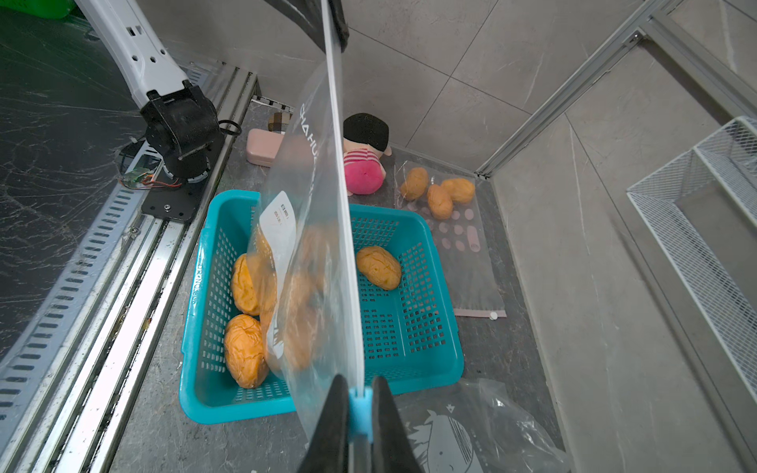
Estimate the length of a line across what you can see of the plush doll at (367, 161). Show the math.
Actual size ≈ 17.1 cm
Opposite edges: (367, 113), (367, 194)
Size in pixels = 194 − 113 = 81 px
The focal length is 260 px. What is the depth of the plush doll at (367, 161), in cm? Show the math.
Distance from the camera = focal length × actual size ÷ size in pixels = 260 × 17.1 ÷ 81 = 54.9 cm
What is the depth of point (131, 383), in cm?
32.4
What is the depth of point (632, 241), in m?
0.49
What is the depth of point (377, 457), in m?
0.06
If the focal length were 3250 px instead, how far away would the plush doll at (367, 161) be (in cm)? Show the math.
Distance from the camera = focal length × actual size ÷ size in pixels = 3250 × 17.1 ÷ 81 = 686.1 cm
